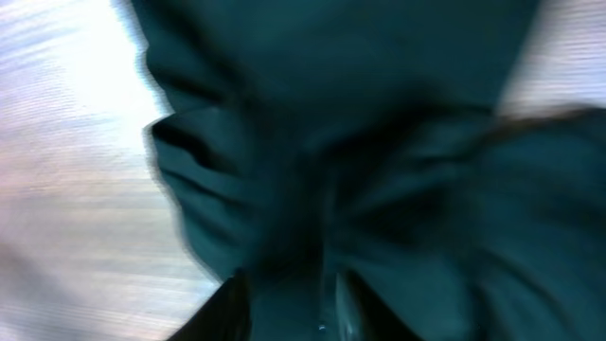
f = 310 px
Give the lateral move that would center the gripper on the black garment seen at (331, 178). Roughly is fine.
Roughly 2 cm right for the black garment seen at (331, 178).
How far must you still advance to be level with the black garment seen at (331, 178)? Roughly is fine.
It's 9 cm.
